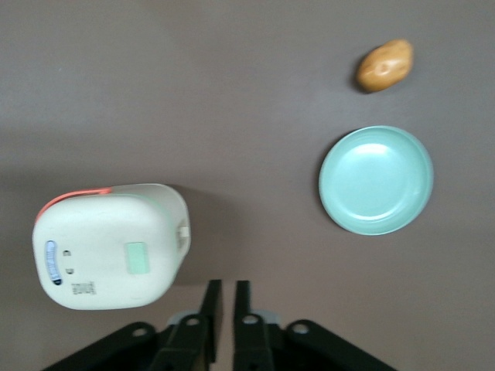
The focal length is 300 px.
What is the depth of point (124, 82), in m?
0.529
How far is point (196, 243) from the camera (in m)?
0.576
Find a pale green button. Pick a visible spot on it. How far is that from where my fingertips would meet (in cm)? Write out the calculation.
Where the fingertips would meet: pixel (232, 288), depth ≈ 15.5 cm
Pale green button: pixel (138, 264), depth ≈ 39.2 cm
Forward = object depth - fingertip depth = 39.2 - 15.5 = 23.7 cm
Right of the fingertips ≈ -14.0 cm
Down from the fingertips ≈ 5.1 cm
Total distance = √(forward² + right² + down²) = √(23.7² + (-14.0)² + 5.1²) = 28.0 cm
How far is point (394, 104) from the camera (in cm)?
52.9
